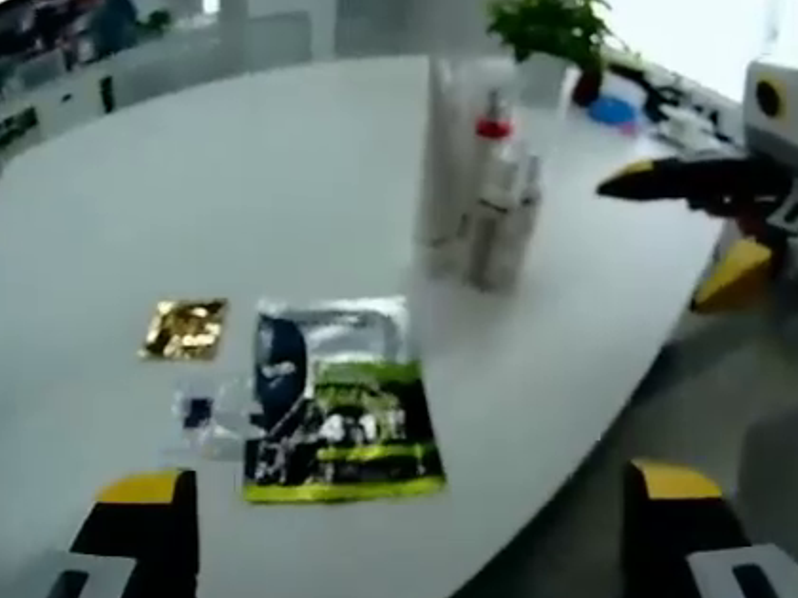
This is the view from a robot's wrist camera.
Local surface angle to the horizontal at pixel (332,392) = 1°
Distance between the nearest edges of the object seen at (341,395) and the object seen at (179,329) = 1.2 inches
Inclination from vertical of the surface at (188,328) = 90°
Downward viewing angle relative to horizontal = 43°
